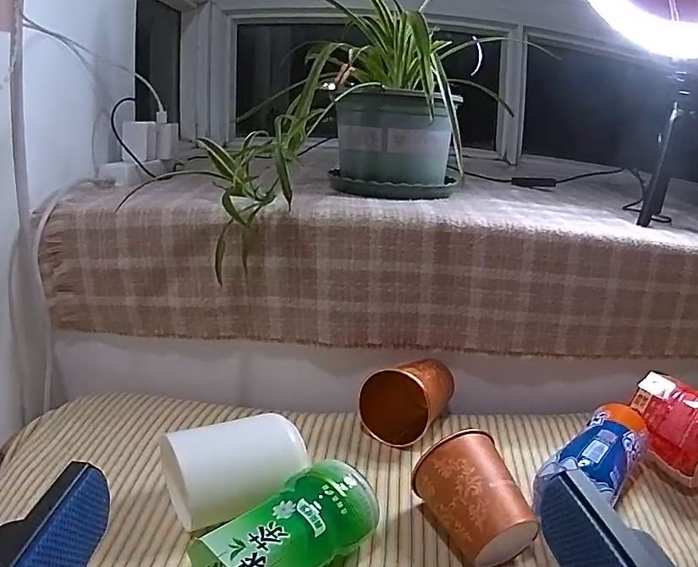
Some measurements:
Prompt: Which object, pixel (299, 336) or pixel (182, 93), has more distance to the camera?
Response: Pixel (182, 93)

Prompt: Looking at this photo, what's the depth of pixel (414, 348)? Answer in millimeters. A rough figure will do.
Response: 510 millimetres

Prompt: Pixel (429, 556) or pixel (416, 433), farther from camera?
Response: Pixel (416, 433)

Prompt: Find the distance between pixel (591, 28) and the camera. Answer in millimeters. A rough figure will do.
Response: 1082 millimetres

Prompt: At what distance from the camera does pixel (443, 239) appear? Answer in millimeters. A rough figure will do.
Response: 475 millimetres

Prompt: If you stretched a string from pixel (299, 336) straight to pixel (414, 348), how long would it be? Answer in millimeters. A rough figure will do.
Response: 113 millimetres

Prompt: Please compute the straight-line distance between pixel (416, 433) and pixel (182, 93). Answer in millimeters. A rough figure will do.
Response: 958 millimetres

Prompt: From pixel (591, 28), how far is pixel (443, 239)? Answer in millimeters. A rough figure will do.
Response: 996 millimetres

